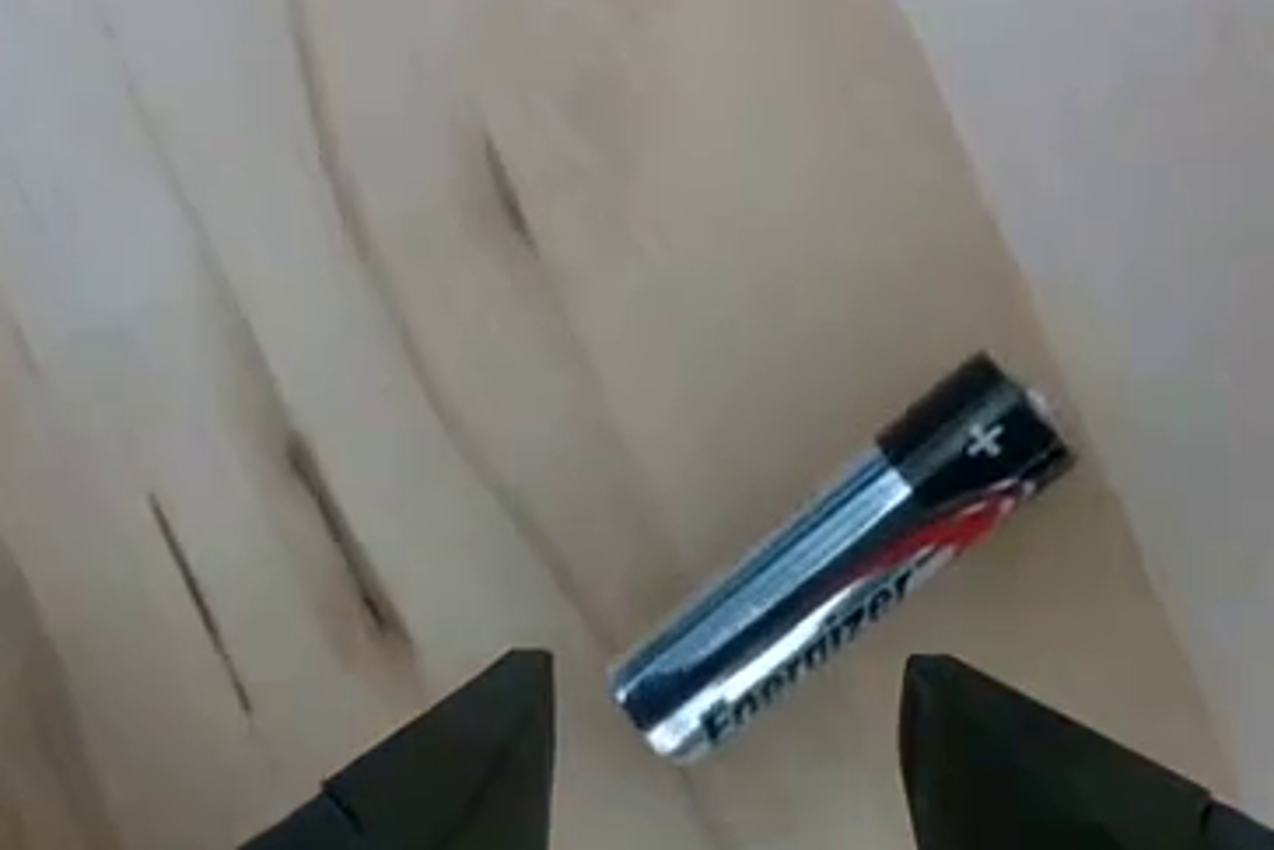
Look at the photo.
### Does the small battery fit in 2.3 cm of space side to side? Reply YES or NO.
YES

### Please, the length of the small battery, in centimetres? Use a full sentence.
Measured along its longest side, the small battery is about 5.0 cm.

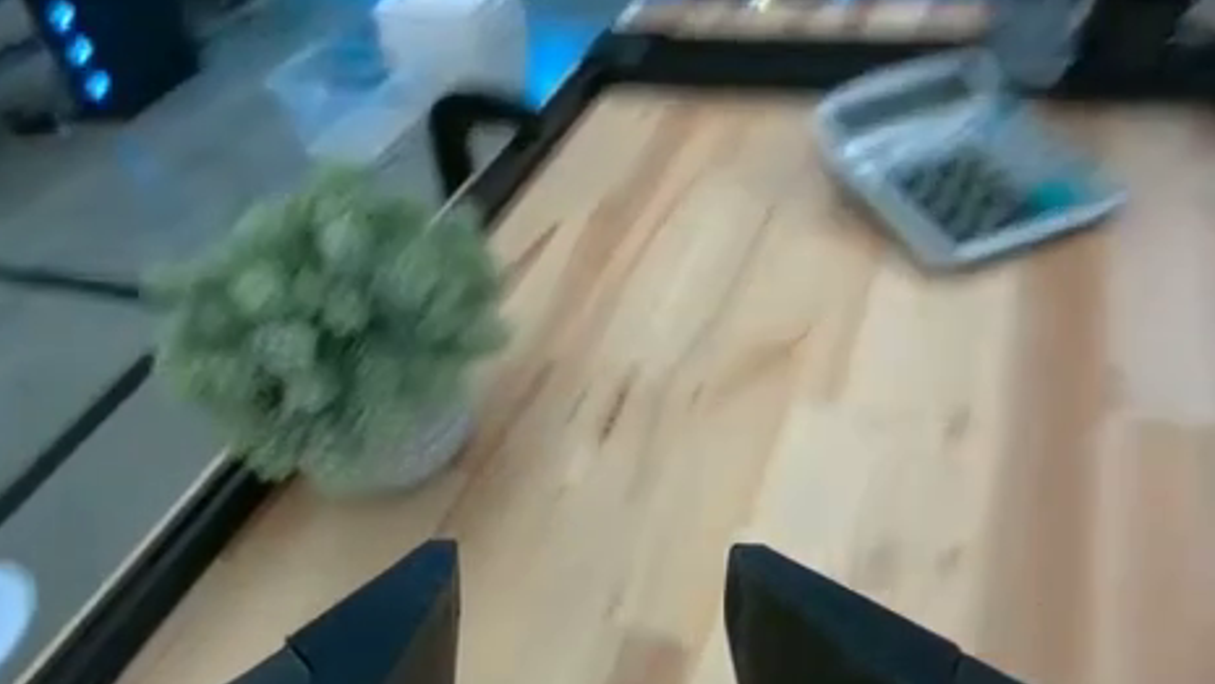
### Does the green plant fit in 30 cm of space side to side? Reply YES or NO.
YES

